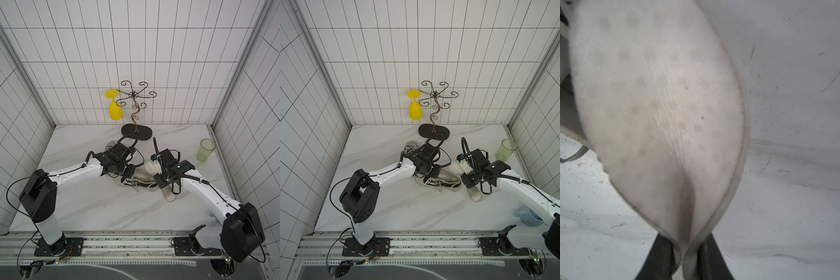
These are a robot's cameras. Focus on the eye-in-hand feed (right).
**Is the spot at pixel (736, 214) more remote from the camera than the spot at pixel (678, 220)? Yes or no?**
Yes.

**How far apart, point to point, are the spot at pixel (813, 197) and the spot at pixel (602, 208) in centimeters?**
27.7

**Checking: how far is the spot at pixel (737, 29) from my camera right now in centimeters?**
20.3

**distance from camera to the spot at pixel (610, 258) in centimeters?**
19.5

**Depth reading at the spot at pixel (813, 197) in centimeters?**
22.4

